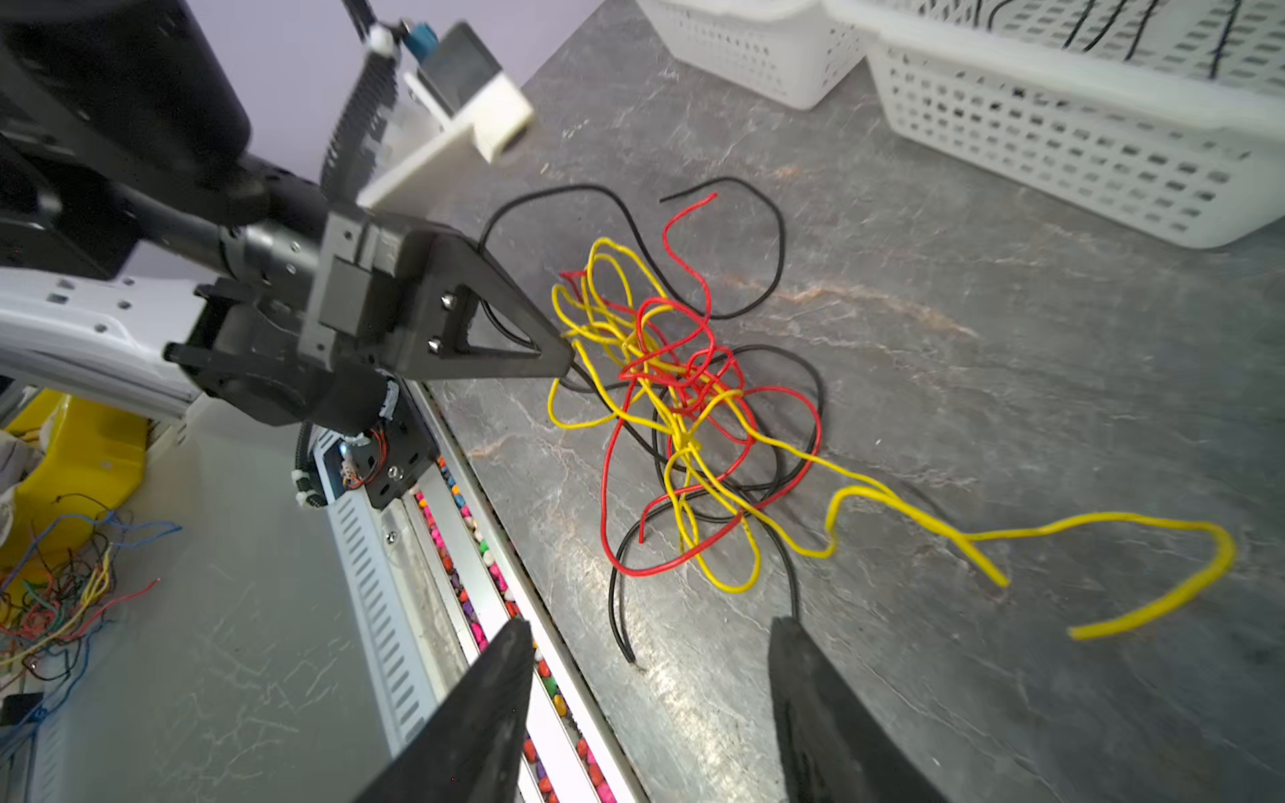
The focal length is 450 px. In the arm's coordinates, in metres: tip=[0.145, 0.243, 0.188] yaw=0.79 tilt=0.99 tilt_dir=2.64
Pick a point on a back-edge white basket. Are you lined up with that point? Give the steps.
Back-edge white basket: at (1068, 93)
Spot straight below the gripper: (773, 635)
Offset right in the image ≈ 0.160 m
Offset up in the image ≈ 0.187 m
Image right, in the arm's axes = (cos(yaw), sin(yaw)) = (cos(0.79), sin(0.79)) = (0.704, 0.710)
Image up, in the arm's axes = (-sin(yaw), cos(yaw)) = (-0.710, 0.704)
Move = offset right · image right + offset up · image up = 0.160 · (0.704, 0.710) + 0.187 · (-0.710, 0.704) = (-0.020, 0.245) m
New position = tip + move = (0.145, 0.243) + (-0.020, 0.245) = (0.125, 0.488) m
Length of the move = √((-0.020)² + 0.245²) = 0.246 m
Lined up (within 0.02 m)? 0.246 ≥ 0.02, so no
